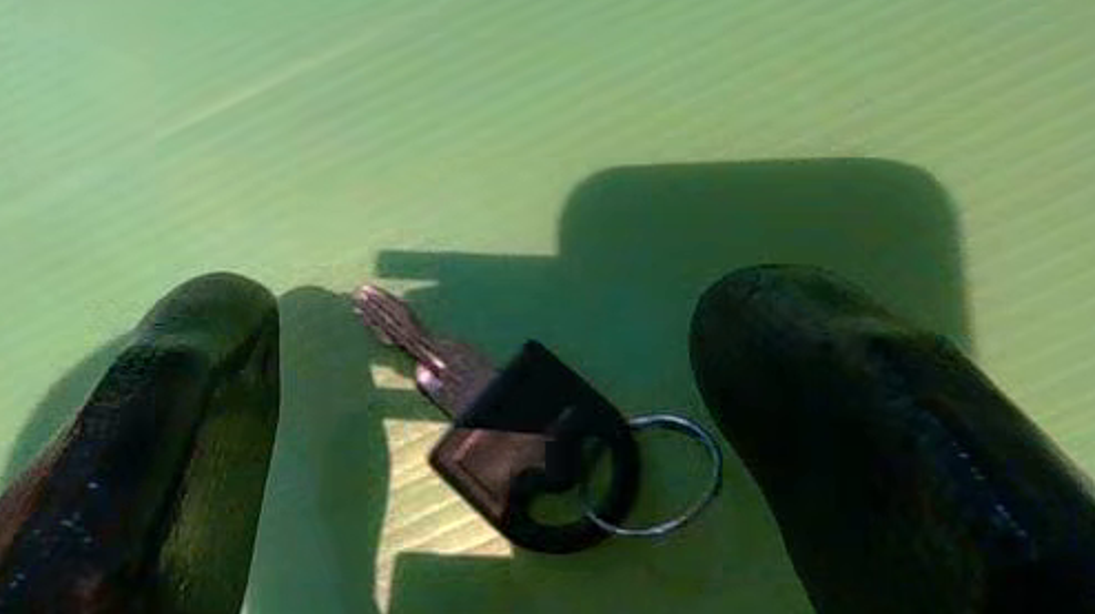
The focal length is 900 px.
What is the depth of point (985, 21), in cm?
11.8
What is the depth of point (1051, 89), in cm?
11.4
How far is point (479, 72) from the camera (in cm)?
13.0
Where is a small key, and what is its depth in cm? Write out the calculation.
Pixel: (530, 417)
Edge pixels: (358, 290), (615, 521)
Size in the image = sqrt((615 - 358)^2 + (521 - 290)^2) = 346 px
Physical size ≈ 4.4 cm
Distance from the camera = focal length * physical size / size in the image = 900 * 4.4 / 346 = 11.4 cm
